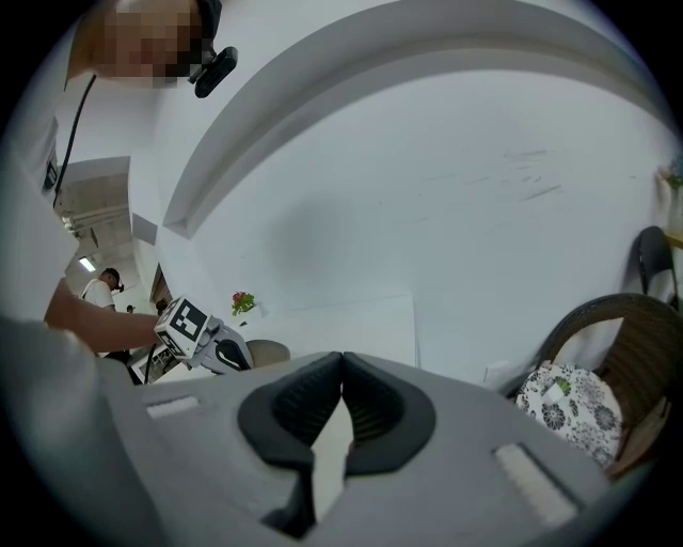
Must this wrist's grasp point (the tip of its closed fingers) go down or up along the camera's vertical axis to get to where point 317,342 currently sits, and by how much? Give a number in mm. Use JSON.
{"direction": "down", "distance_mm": 121}

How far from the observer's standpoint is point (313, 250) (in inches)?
20.67

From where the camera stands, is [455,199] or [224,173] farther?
[224,173]

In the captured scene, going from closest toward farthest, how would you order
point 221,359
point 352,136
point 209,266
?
point 221,359
point 352,136
point 209,266

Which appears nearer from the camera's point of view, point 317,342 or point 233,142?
point 317,342

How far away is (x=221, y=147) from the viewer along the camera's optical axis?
46.5 centimetres

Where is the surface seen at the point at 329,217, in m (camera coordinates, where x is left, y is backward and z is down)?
(0.040, -0.470, -0.166)

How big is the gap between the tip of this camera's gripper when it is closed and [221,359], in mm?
283

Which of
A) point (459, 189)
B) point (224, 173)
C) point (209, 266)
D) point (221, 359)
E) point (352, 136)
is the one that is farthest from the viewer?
point (209, 266)

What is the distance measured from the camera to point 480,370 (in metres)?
0.426

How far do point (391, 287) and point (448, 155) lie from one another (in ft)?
1.286

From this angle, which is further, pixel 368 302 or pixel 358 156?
pixel 368 302

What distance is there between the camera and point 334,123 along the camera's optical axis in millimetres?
370

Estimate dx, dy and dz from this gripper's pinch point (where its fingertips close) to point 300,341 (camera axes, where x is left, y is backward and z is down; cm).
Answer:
(10.7, -30.1, 13.3)

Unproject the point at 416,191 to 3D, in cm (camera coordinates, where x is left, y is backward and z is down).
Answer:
(-18.8, -36.3, -20.5)

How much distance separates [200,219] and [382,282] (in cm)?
107.0

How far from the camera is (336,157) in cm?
40.3

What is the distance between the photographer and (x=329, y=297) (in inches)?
22.07

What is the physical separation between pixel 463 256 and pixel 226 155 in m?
0.972

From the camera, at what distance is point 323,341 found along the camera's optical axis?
37.5 centimetres

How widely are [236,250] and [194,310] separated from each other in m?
0.565

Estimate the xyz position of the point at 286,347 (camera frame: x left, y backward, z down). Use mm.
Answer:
(118, -311, 159)

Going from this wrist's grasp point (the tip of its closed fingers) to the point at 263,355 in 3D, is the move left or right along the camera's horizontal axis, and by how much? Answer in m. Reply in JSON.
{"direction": "left", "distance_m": 0.173}

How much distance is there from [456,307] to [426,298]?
96 mm

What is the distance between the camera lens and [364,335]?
0.344 metres

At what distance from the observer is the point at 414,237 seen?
1.315 feet

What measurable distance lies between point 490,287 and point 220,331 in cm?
66.0
